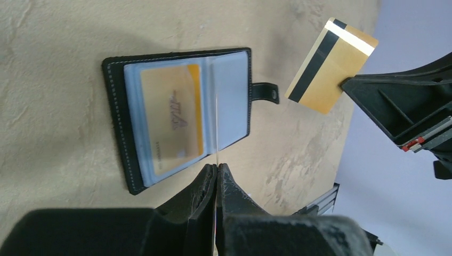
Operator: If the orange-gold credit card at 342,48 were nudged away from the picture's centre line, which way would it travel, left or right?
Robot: right
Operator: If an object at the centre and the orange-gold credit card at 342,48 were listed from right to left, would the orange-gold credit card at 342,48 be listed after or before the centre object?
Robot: before
